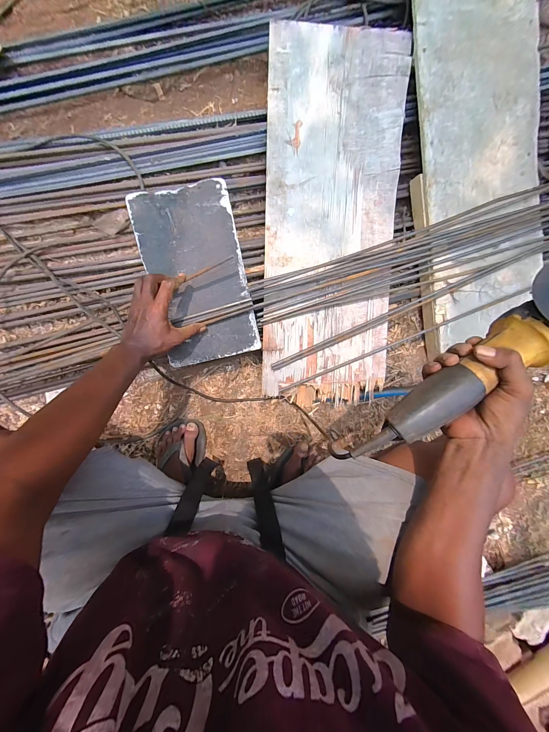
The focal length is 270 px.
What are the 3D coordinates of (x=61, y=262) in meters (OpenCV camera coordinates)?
(-0.474, -0.230, 0.596)

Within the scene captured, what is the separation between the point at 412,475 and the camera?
386 millimetres

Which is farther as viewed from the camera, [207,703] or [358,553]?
[358,553]

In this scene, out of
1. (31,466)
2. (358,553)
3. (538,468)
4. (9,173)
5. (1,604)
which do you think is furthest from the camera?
(538,468)

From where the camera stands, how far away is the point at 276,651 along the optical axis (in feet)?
0.69

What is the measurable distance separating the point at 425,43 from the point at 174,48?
54.8cm

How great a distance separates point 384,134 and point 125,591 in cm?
89.9

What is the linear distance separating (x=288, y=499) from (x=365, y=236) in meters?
0.59

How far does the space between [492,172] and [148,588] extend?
984mm

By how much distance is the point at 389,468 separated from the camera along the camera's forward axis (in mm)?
412

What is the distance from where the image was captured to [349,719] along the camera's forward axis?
18.9 centimetres

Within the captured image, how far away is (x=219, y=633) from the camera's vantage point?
23.7 cm

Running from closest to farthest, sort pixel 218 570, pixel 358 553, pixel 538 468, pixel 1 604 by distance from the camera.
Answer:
pixel 1 604 → pixel 218 570 → pixel 358 553 → pixel 538 468

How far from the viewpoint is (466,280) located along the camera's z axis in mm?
644

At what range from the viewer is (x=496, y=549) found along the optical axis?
779mm

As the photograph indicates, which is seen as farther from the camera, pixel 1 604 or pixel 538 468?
pixel 538 468

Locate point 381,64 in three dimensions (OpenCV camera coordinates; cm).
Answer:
(22.8, -64.1, 57.0)

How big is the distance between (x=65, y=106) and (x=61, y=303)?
435mm

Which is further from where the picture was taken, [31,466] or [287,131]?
[287,131]

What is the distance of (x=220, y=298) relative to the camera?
1.855 feet

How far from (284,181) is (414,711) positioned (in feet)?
2.55

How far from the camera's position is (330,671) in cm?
21.8

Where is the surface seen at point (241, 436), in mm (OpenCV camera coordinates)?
(-84, 182, 690)
